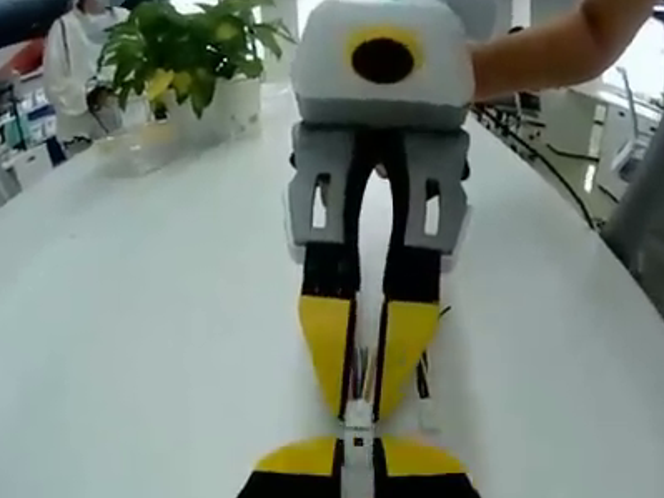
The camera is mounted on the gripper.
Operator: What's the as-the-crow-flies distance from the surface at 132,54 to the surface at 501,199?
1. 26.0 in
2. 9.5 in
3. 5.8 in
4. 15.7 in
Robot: 1. 26.0 in
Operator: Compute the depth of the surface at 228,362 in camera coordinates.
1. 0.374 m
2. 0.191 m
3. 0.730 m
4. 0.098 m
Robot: 2. 0.191 m
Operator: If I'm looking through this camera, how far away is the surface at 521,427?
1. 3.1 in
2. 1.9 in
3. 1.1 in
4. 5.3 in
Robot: 4. 5.3 in
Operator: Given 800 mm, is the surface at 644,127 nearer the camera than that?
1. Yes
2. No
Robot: 2. No
